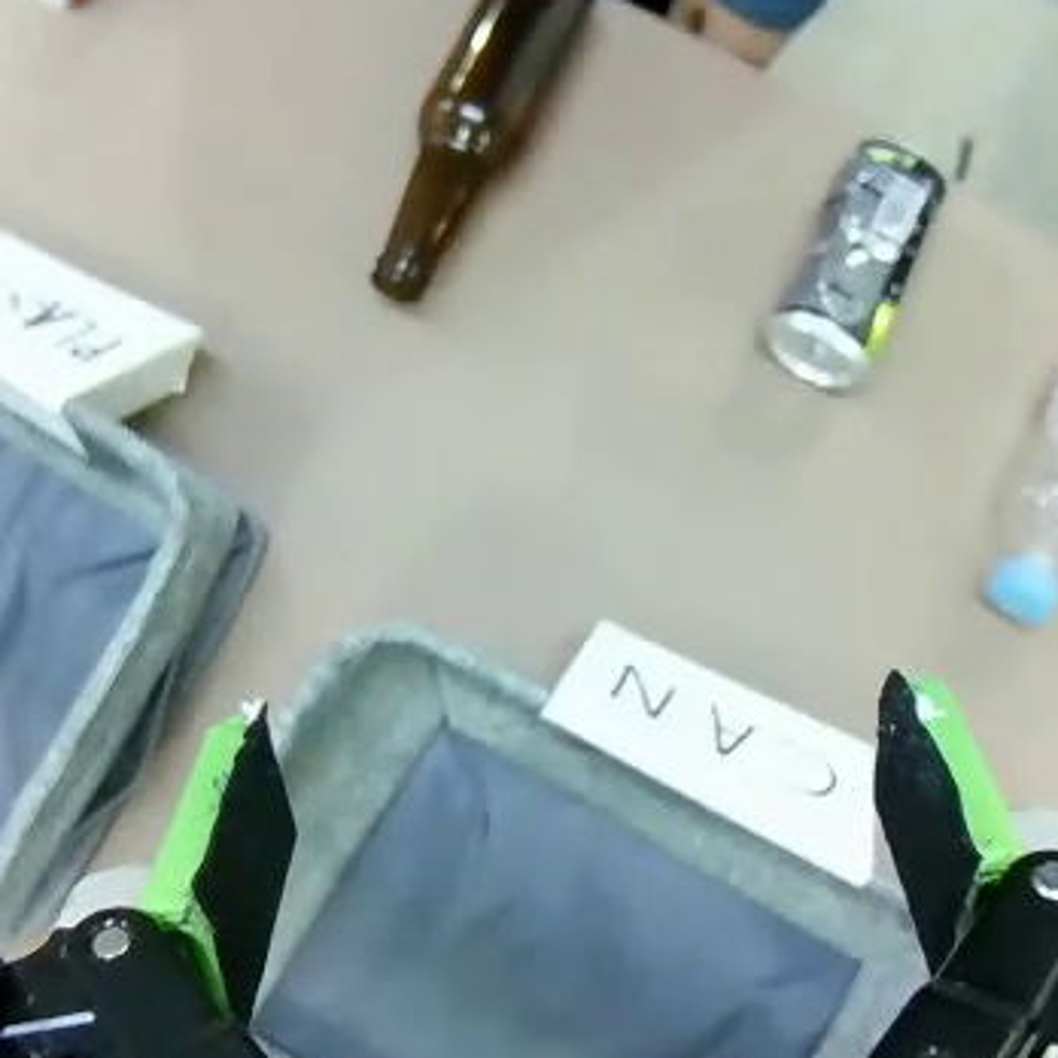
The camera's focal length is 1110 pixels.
Does the dark can fit in 8.9 cm of space side to side? Write 1 for yes and 0 for no. Answer: 1
So how far away from us is the dark can in this picture? Answer: I'd say 47.5 cm.
